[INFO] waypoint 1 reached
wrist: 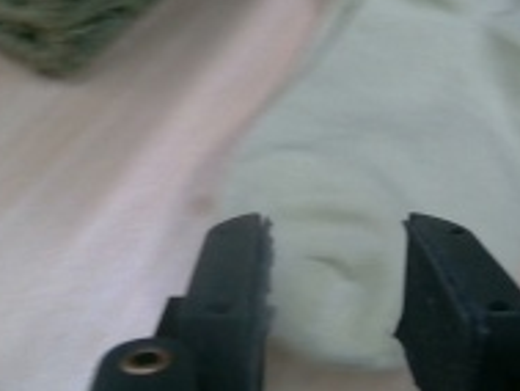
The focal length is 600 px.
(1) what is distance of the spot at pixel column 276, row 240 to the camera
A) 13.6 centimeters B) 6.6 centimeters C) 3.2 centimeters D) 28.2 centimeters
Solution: A
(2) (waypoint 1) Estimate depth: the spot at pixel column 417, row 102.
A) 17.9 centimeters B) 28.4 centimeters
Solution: A
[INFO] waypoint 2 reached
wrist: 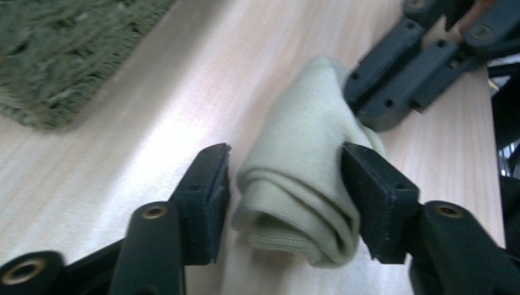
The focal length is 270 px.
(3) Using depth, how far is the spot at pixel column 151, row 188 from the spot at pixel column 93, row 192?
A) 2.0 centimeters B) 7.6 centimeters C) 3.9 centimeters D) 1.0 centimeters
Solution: A
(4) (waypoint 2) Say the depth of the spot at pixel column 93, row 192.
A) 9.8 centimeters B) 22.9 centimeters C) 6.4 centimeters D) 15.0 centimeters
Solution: A
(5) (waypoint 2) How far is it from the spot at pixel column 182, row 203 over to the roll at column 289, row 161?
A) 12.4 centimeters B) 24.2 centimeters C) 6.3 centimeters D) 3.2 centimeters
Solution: D
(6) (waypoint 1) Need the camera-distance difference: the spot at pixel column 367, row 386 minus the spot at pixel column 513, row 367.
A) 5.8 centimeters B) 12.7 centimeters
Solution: A
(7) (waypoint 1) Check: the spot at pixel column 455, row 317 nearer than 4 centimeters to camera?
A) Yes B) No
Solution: B
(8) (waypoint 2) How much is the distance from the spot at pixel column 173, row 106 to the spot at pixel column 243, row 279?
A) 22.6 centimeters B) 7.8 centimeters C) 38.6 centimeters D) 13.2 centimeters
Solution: B
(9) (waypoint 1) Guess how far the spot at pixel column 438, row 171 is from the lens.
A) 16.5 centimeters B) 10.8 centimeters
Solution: A
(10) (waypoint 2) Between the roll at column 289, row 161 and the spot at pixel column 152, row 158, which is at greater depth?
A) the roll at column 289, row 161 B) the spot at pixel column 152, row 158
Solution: B
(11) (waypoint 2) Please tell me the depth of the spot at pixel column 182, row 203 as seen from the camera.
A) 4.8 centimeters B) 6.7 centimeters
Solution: B
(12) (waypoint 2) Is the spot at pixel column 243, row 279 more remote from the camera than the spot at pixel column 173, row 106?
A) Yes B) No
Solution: B
